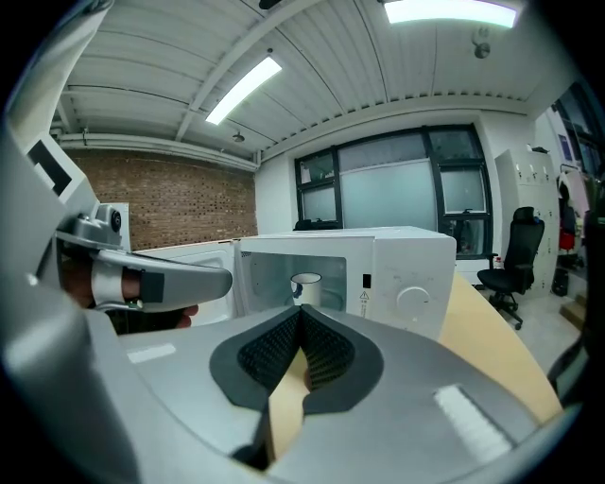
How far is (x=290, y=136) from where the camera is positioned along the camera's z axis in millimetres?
2492

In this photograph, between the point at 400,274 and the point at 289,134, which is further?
the point at 289,134

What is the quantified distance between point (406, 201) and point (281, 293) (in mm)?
2366

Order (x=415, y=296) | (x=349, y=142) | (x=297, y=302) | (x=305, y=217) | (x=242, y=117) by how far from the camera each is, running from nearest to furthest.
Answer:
(x=415, y=296)
(x=297, y=302)
(x=242, y=117)
(x=349, y=142)
(x=305, y=217)

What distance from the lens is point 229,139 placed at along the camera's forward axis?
7.312 ft

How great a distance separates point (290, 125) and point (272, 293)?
108.88 inches

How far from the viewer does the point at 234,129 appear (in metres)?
1.97

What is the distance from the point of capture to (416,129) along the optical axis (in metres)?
1.62

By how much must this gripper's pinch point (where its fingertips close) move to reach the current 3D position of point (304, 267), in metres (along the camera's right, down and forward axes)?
(0.011, 0.063, 0.448)

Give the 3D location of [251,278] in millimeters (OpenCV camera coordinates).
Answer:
(-151, 116, 395)

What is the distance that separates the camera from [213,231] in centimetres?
257.6

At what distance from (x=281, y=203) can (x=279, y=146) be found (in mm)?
1253

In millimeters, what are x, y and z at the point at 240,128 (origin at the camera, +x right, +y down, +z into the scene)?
(-1090, -1913, 1983)

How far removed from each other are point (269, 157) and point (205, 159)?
1.34 metres

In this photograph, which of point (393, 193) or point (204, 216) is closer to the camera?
point (393, 193)

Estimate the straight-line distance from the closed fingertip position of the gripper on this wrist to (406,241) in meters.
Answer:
0.14

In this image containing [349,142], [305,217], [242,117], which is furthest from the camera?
[305,217]

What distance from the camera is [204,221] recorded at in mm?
2427

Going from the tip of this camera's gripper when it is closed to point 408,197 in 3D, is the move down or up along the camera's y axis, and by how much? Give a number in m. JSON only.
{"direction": "up", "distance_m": 0.706}

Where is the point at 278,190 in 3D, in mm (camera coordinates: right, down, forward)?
(-536, -1023, 2912)

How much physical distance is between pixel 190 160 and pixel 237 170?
42.07 inches

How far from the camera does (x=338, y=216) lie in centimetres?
254.6

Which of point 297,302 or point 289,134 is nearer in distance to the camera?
point 297,302

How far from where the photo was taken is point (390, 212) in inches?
81.95

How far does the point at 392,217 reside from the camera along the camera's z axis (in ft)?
6.82

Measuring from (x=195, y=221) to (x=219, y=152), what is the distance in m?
1.38

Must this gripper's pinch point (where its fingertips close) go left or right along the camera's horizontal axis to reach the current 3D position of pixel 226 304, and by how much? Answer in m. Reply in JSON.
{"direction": "left", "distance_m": 0.198}
